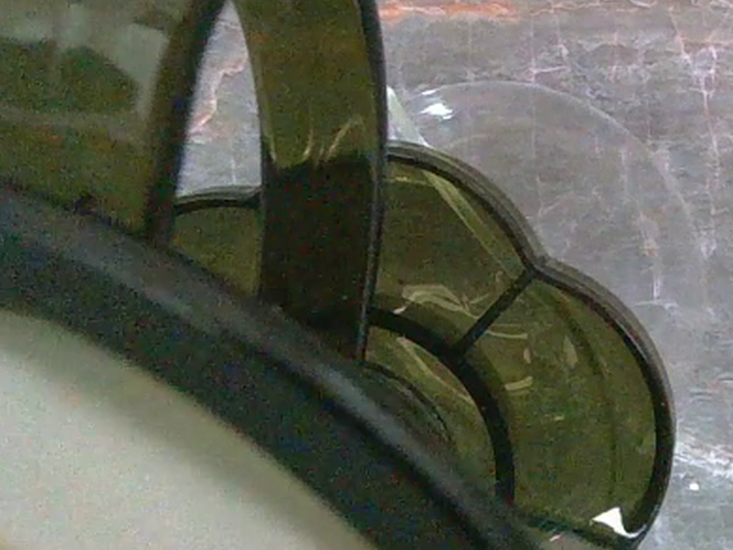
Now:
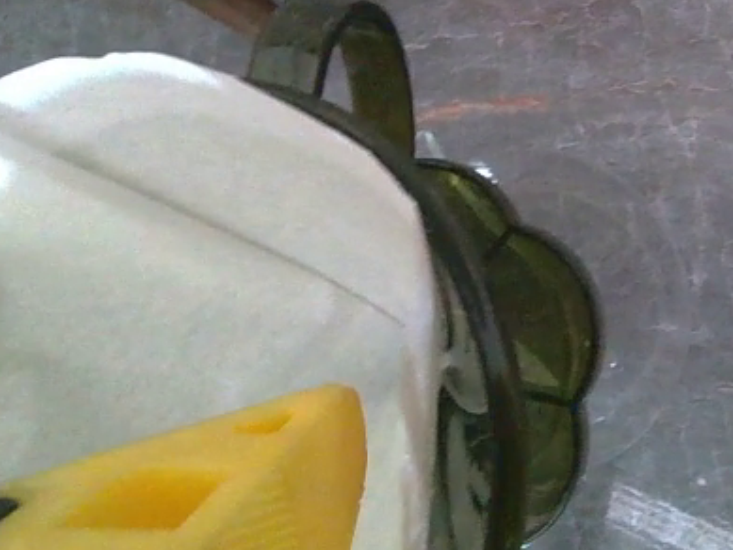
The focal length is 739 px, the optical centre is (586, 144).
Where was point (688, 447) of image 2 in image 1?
[681, 447]
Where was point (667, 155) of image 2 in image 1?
[677, 91]
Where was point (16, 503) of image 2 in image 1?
on the gripper
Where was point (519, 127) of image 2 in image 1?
[479, 42]
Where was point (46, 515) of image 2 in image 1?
on the gripper
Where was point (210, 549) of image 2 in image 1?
on the gripper
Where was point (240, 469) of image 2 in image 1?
on the gripper
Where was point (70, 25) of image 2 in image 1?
out of view
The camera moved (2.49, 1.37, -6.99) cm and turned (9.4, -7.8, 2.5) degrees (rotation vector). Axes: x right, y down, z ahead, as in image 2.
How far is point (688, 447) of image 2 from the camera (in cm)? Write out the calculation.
Match in image 1: (681, 447)
Lens distortion: small
With the camera's turn undone = (681, 447) rotated by (-9.4, 7.8, -2.5) degrees = (817, 605)
Parallax in y = 605 - 447 = 158 px
Pixels from centre = 605 - 144 = 461 px
Depth = (focal length * move down - pixels from centre * move ahead) / parallax = (739 * 1.37 - 461 * (-6.99)) / 158 = (1012.43 - (-3222.39)) / 158 = 4234.82 / 158 = 26.8 cm
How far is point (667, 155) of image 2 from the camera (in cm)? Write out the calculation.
Match in image 1: (677, 91)
Lens distortion: small
With the camera's turn undone = (677, 91) rotated by (-9.4, 7.8, -2.5) degrees = (782, 207)
Parallax in x = 782 - 667 = 115 px
Pixels from centre = 782 - 586 = 196 px
Depth = (focal length * move right - pixels from centre * move ahead) / parallax = (739 * 2.49 - 196 * (-6.99)) / 115 = (1840.11 - (-1370.04)) / 115 = 3210.15 / 115 = 27.9 cm
